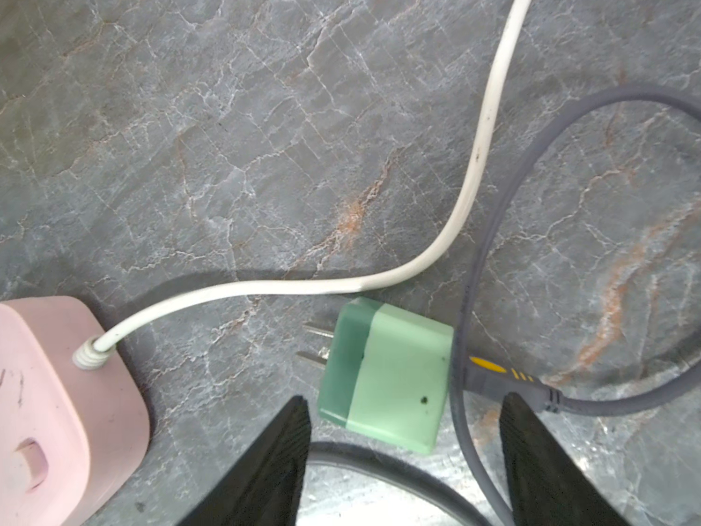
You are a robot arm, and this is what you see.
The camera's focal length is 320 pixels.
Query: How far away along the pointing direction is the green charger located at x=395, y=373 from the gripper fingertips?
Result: 1.6 centimetres
